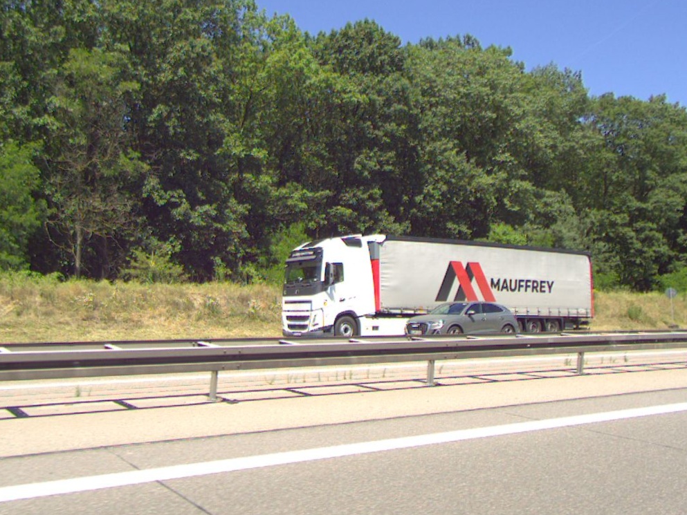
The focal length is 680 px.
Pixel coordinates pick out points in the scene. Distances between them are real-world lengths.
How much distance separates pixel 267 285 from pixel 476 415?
28.4 metres

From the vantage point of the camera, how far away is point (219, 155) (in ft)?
146

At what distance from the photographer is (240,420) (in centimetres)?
735

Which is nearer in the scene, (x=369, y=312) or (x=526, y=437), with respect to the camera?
(x=526, y=437)

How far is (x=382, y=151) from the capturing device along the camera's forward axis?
5651 centimetres

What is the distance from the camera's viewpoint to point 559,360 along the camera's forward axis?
49.1 ft

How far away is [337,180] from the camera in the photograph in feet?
200

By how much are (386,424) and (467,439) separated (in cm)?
88

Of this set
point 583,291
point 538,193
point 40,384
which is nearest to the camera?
point 40,384

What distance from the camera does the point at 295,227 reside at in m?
50.6

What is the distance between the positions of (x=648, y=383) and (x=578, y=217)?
62.5 metres

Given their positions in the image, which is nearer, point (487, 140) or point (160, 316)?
point (160, 316)

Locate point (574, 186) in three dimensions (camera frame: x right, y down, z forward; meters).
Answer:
(24.66, -7.40, 79.81)

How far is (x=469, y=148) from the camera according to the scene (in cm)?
6928

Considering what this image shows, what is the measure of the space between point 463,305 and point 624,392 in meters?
19.1

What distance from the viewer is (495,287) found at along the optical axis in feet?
101

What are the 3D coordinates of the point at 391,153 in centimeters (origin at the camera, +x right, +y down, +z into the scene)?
(363, -806, 5648)

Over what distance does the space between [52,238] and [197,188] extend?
39.3 feet

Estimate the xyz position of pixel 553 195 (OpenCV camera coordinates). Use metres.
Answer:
(20.87, -5.95, 74.29)

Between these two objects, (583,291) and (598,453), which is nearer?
(598,453)

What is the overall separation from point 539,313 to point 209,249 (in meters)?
25.5

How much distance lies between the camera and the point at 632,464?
6.18 m

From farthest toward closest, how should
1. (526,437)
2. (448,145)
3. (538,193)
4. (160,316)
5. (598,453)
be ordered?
(538,193) → (448,145) → (160,316) → (526,437) → (598,453)
